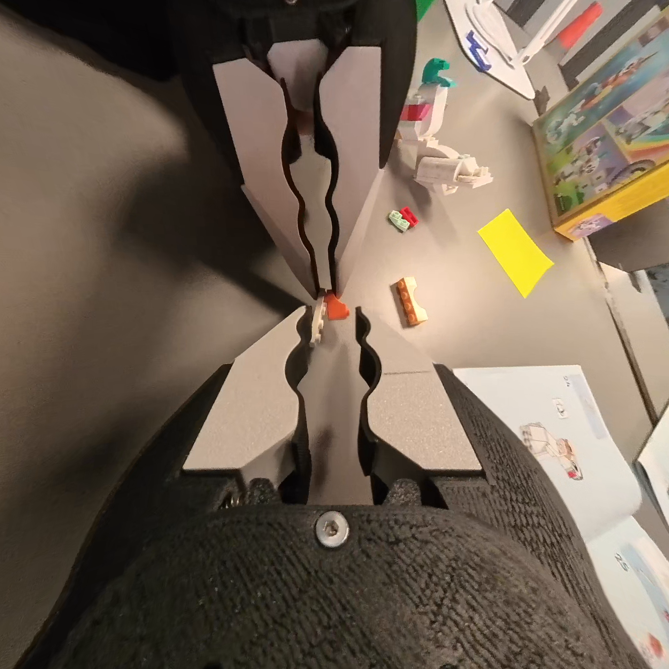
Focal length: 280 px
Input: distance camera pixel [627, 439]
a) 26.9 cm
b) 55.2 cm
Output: a
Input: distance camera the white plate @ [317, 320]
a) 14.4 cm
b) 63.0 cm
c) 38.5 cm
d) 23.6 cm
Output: a
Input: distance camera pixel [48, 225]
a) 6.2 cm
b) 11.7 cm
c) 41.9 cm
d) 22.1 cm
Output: b
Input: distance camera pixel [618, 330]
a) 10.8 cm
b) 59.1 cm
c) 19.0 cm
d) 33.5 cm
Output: d
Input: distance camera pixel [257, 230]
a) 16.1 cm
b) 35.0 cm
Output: a
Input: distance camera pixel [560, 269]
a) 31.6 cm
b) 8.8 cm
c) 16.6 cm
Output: a
